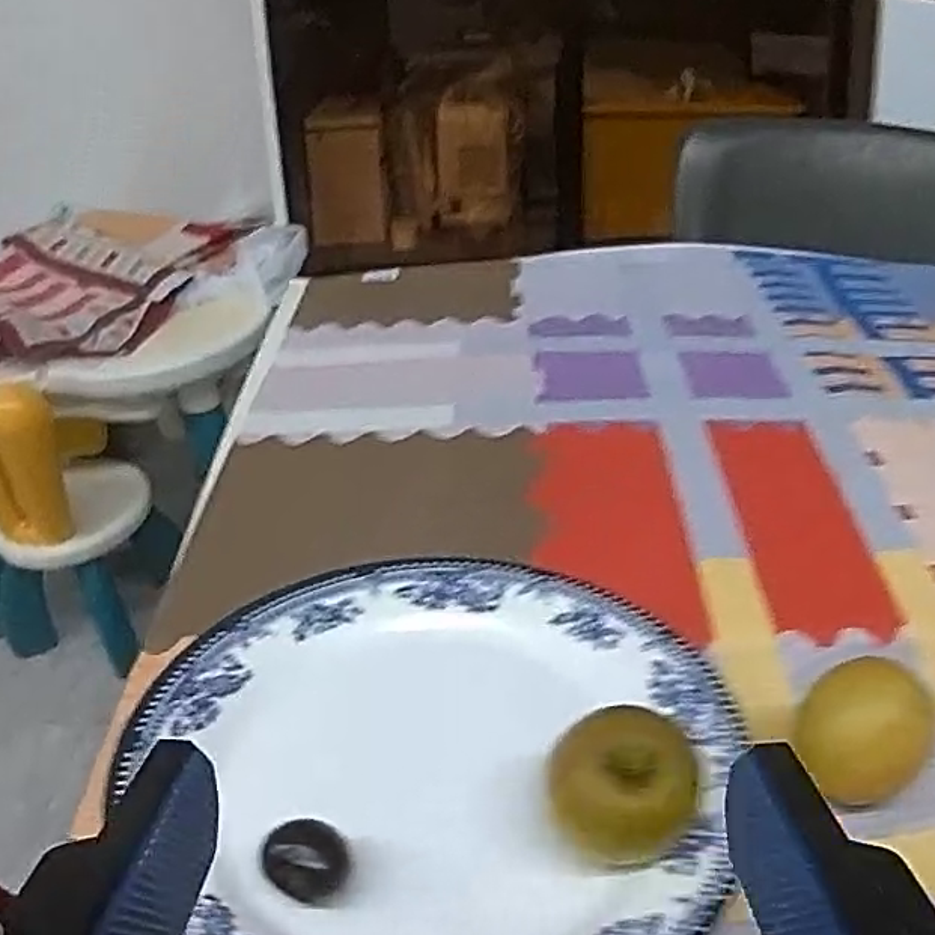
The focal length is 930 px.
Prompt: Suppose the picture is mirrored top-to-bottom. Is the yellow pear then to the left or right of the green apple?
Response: Right

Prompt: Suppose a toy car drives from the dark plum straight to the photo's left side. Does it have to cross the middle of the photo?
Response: No

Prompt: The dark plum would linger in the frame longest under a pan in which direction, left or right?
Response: Left

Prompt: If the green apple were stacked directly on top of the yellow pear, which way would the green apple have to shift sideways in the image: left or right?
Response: Right

